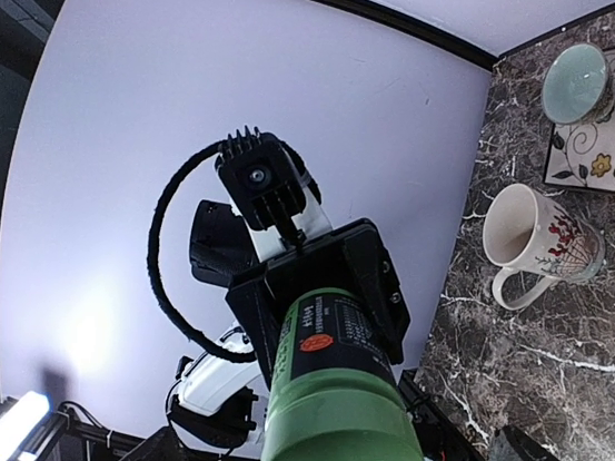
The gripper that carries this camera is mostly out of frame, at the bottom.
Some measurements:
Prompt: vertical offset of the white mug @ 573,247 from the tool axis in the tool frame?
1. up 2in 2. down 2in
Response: 2

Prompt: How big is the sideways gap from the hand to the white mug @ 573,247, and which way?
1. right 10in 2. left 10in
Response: 1

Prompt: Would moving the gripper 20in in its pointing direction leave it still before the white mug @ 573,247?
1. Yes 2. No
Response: 2

